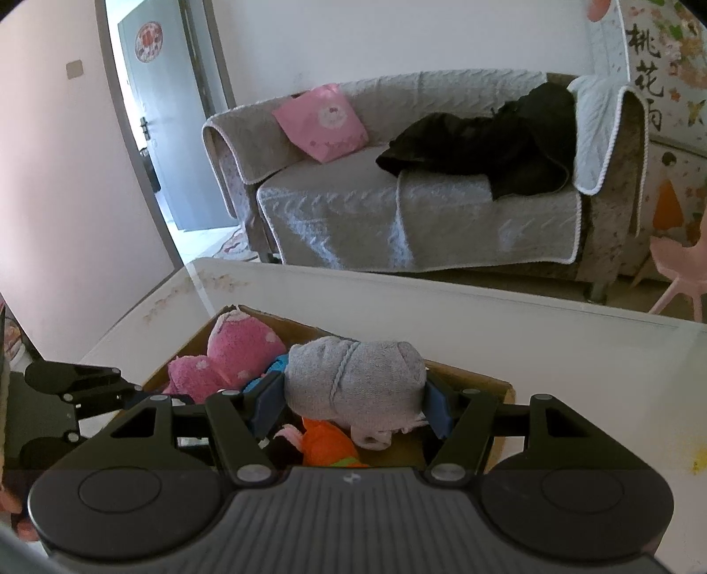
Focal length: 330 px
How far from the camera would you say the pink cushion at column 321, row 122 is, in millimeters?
Somewhere near 1308mm.
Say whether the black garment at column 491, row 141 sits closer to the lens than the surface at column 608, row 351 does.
No
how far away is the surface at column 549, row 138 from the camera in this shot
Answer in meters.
About 0.764m.
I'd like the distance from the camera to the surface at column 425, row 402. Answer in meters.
Depth: 0.117m.
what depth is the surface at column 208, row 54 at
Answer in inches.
About 56.4in.
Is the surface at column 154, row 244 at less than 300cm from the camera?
Yes
